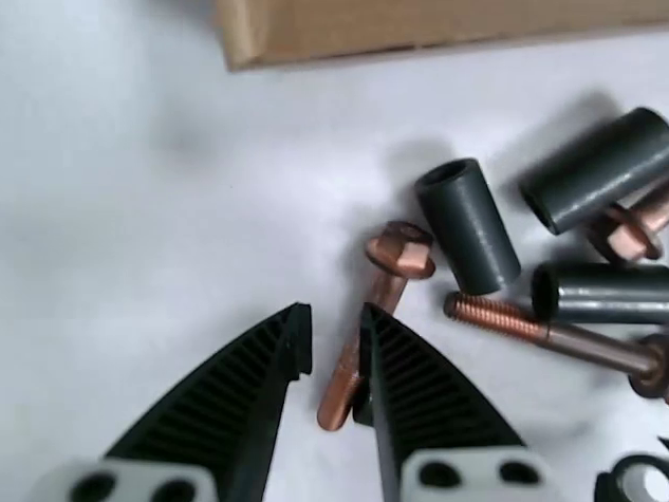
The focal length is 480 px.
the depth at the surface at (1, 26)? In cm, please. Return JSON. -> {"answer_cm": 13.0}
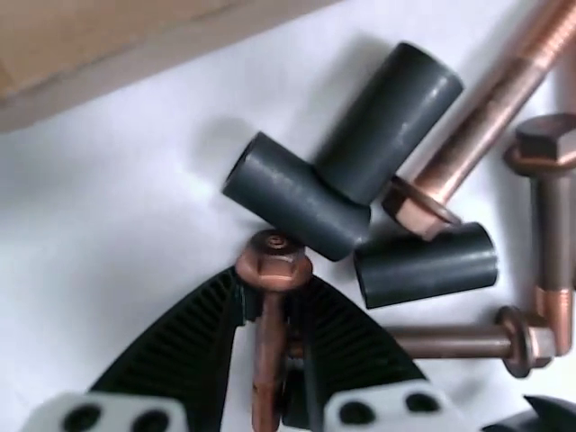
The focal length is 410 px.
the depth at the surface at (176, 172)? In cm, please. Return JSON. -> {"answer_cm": 11.8}
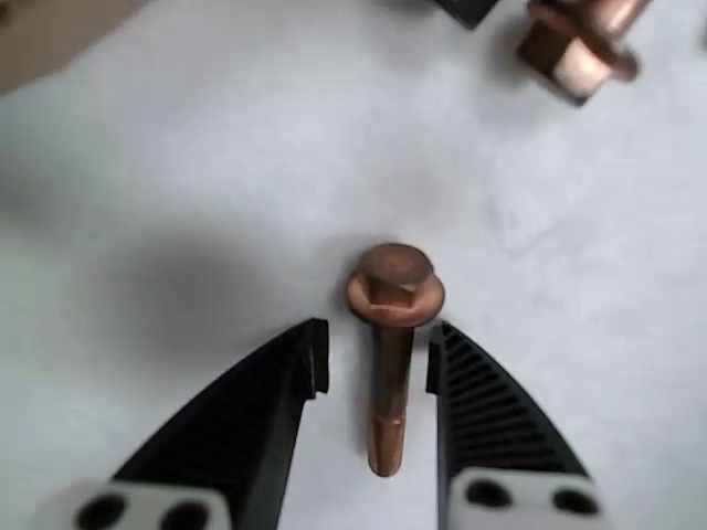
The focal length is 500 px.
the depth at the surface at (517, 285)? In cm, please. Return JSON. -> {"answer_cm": 12.5}
